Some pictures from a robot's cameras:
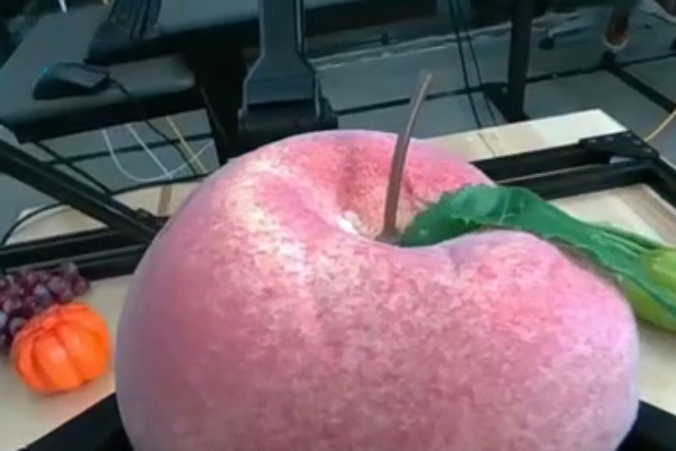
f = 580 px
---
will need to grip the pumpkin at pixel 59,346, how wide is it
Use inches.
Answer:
3.0
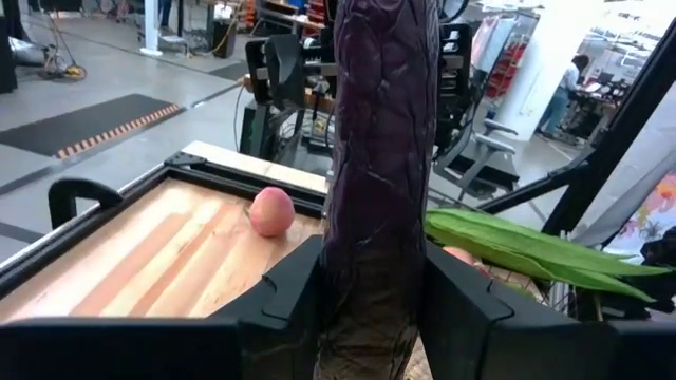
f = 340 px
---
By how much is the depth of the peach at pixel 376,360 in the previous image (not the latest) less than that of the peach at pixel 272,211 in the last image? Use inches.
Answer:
19.2
